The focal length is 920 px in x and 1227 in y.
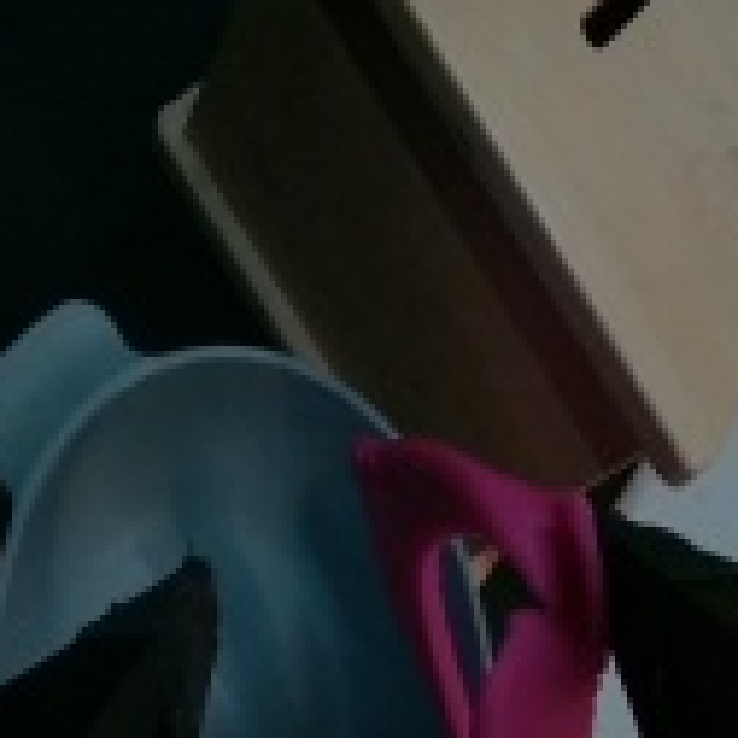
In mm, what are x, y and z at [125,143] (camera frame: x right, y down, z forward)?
(-86, -59, 328)

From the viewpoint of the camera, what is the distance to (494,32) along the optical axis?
0.803 ft

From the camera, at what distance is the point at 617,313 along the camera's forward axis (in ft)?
0.782

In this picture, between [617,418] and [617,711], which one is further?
[617,711]

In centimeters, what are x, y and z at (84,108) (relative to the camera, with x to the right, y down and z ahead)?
(-9.9, -6.8, 32.4)

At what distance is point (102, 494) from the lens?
244 mm

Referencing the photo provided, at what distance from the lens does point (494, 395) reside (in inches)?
11.00

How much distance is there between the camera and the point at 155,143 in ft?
1.081

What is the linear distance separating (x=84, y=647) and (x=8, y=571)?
0.098m

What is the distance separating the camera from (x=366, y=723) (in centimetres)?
26.7

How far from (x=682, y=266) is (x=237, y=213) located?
0.151 metres

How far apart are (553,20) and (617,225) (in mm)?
47

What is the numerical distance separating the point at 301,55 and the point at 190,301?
81 millimetres

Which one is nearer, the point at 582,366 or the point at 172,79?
the point at 582,366

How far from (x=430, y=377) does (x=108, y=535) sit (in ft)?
0.346

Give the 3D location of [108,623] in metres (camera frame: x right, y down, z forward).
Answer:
(-0.033, 0.025, 0.117)

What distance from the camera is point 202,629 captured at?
5.36 inches

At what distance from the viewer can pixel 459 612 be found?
269 mm

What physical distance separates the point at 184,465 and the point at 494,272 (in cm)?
9.7

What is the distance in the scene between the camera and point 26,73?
1.045 feet

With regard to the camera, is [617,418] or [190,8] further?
[190,8]
